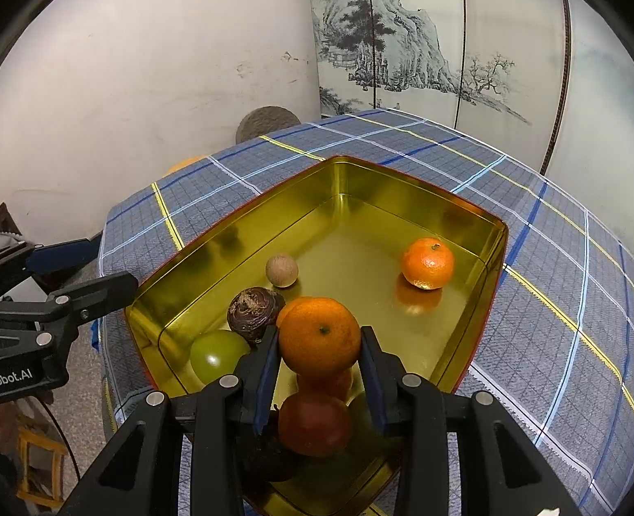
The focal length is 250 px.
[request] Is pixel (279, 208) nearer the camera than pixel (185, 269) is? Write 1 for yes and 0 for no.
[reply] 0
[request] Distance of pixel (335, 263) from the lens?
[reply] Estimated at 204 mm.
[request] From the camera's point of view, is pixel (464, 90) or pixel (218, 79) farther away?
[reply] Pixel (218, 79).
